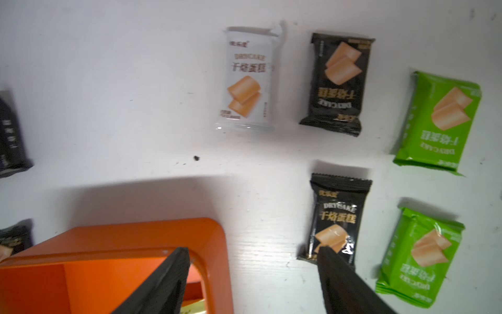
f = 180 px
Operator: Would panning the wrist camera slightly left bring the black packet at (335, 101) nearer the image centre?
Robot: No
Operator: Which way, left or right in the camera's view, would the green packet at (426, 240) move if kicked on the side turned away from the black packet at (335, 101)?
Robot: Left
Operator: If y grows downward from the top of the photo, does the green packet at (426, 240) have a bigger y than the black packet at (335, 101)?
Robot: Yes
